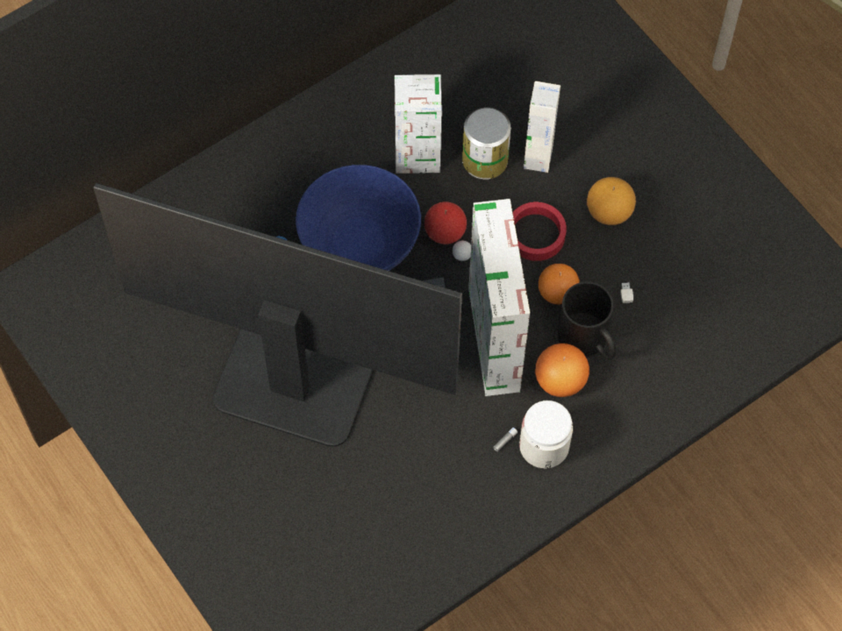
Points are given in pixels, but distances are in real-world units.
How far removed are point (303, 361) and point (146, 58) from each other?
0.527 metres

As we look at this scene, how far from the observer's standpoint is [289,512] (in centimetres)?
293.1

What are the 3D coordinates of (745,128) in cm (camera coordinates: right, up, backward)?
(68.5, 39.5, -411.8)

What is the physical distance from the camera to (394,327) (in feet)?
8.902

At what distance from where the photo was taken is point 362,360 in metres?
2.853

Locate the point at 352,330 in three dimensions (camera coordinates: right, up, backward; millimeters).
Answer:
(-98, -22, -2771)

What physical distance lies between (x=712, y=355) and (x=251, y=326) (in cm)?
72.6

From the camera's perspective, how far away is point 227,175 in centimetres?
318.3

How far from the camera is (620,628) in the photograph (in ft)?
11.956

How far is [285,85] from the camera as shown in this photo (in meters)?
3.298

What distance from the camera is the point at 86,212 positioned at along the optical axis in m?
3.220

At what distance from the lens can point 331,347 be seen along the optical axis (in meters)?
2.848

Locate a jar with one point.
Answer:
(545, 434)

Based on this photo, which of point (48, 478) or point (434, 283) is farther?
point (48, 478)

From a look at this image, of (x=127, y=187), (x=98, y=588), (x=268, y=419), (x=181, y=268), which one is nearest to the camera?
(x=181, y=268)

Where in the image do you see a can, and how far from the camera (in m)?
[486,143], 3.084 m

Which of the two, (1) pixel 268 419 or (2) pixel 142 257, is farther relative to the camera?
(1) pixel 268 419

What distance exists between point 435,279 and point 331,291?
16.66 inches

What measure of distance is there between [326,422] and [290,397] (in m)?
0.070
